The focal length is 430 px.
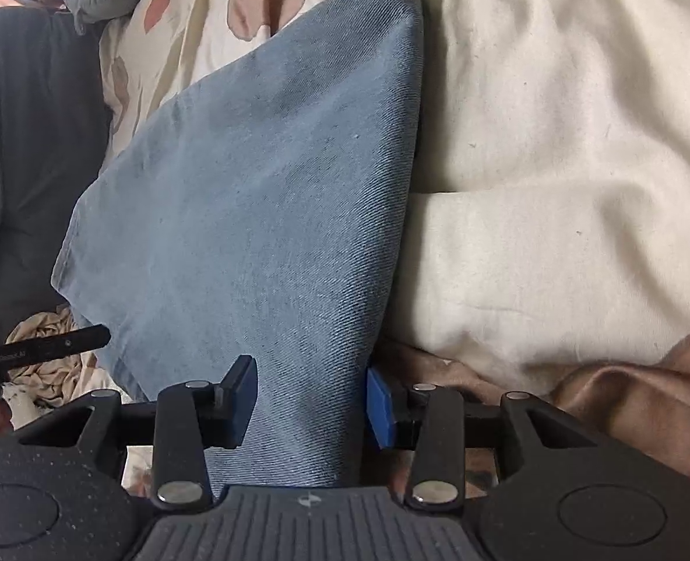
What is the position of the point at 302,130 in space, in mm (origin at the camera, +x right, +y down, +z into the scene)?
(-20, -73, 201)

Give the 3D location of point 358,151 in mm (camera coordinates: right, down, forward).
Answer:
(6, -50, 163)

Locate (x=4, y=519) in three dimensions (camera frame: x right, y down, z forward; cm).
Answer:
(-4.5, 3.3, 3.8)

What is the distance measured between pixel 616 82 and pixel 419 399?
4.64 inches

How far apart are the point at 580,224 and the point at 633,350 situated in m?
0.041

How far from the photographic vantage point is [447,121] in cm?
16.3

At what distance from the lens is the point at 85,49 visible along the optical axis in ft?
2.081

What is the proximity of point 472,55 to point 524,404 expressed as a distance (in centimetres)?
14.0

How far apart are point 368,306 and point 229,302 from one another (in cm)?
9.5

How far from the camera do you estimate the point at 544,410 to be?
0.079 m

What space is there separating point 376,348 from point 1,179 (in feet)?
2.747

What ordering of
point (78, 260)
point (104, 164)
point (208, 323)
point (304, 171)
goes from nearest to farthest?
point (304, 171) → point (208, 323) → point (78, 260) → point (104, 164)

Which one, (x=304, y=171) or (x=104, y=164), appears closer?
(x=304, y=171)

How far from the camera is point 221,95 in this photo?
0.275 meters

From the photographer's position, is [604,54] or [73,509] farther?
[604,54]

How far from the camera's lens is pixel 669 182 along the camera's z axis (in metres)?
0.096

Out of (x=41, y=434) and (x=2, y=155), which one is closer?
(x=41, y=434)

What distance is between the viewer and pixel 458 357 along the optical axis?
141mm

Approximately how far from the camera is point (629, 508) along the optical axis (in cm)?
4.7

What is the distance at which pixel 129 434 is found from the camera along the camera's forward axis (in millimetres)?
79

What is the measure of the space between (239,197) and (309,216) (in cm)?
7.7

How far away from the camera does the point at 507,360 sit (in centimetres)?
12.5

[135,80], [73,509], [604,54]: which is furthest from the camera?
[135,80]
